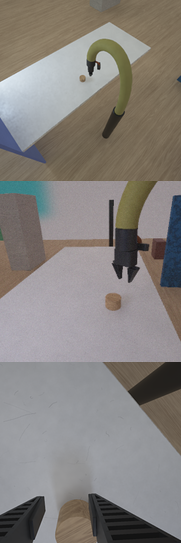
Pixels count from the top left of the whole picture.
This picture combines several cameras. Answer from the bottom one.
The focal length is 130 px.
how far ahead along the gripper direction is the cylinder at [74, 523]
The forward offset of the cylinder at [74, 523] from the gripper's fingertips along the approach axis is 35 millimetres.
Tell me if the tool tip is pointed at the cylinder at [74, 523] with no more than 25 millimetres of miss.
no
